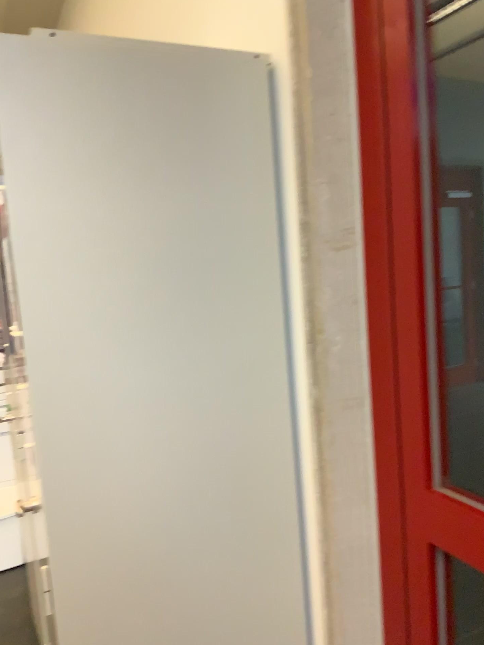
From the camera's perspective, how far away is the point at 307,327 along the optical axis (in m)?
1.06

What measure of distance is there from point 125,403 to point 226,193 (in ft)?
1.44

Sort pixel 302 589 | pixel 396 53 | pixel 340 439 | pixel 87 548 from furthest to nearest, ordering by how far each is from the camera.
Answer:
pixel 302 589
pixel 340 439
pixel 87 548
pixel 396 53

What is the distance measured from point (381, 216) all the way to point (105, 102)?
52 cm

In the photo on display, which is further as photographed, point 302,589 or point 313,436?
point 302,589

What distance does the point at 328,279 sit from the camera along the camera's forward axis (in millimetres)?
1004

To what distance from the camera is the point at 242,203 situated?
104cm

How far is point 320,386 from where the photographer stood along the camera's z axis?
1045 millimetres

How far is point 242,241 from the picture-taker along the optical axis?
41.2 inches

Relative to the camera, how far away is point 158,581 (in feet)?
3.35

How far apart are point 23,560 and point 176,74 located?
107 inches

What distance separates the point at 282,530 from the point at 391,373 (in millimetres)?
423

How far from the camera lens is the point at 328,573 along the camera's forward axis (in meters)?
1.09

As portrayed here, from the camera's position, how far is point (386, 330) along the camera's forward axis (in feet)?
3.16

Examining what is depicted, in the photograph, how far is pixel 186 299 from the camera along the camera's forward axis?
1006 mm

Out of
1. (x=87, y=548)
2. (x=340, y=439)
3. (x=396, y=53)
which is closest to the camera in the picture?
(x=396, y=53)

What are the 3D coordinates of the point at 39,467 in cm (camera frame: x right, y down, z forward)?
(-35, 25, 94)

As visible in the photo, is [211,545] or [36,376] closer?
[36,376]

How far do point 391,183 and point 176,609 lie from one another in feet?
2.90

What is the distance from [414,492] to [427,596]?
20cm

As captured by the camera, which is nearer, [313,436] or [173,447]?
[173,447]

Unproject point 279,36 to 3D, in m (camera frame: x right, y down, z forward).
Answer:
(0.08, -0.58, 1.08)

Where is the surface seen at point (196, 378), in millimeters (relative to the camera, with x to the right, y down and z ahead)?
(-87, 107, 1024)
